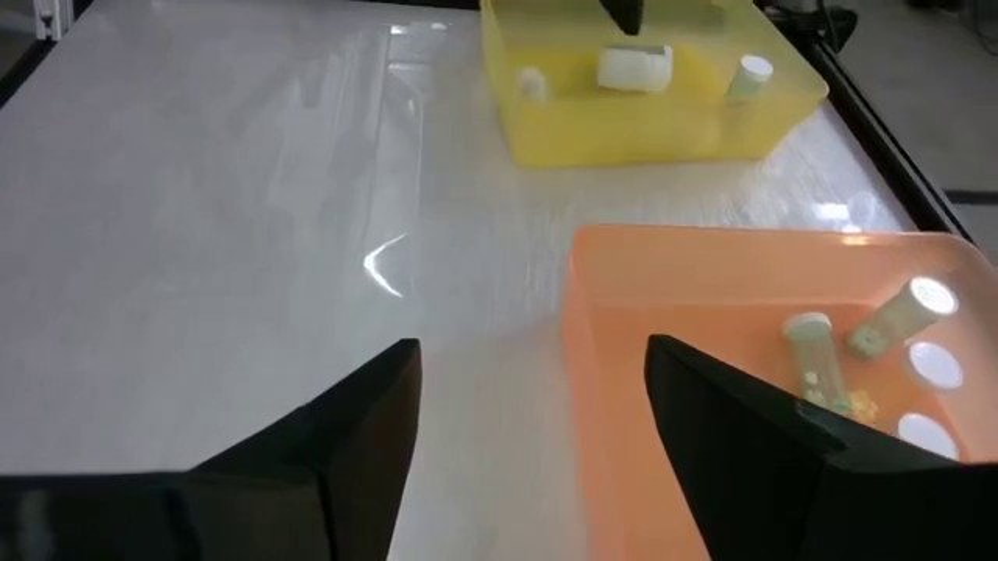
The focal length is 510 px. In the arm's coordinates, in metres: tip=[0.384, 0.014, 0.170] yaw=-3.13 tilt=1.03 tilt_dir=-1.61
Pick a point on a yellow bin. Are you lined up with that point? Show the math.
Yellow bin: at (594, 127)
Where the gripper would land if it went straight down: (491, 539)
Offset right in the image ≈ 0.075 m
Offset up in the image ≈ 0.282 m
Image right, in the arm's axes = (cos(yaw), sin(yaw)) = (cos(-3.13), sin(-3.13)) = (-1.000, -0.012)
Image up, in the arm's axes = (-sin(yaw), cos(yaw)) = (0.012, -1.000)
Move = offset right × image right + offset up × image up = 0.075 × (-1.000, -0.012) + 0.282 × (0.012, -1.000) = (-0.072, -0.283) m
Goal = tip + move = (0.384, 0.014) + (-0.072, -0.283) = (0.312, -0.269) m
Length of the move = √((-0.072)² + (-0.283)²) = 0.292 m
Lined up (within 0.02 m)? 0.292 ≥ 0.02, so no
